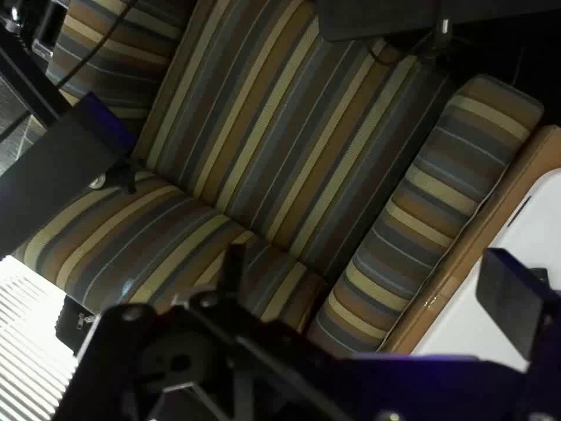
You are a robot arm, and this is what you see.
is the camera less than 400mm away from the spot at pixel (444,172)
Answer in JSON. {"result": false}
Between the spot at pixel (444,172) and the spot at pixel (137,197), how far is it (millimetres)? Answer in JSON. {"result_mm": 619}
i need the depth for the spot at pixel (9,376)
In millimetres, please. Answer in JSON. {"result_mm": 1104}
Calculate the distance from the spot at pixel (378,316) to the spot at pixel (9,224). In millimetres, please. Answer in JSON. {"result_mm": 641}
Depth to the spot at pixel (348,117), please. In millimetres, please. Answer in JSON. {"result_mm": 932}
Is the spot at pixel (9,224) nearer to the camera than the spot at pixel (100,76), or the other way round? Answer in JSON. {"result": "spot at pixel (9,224)"}
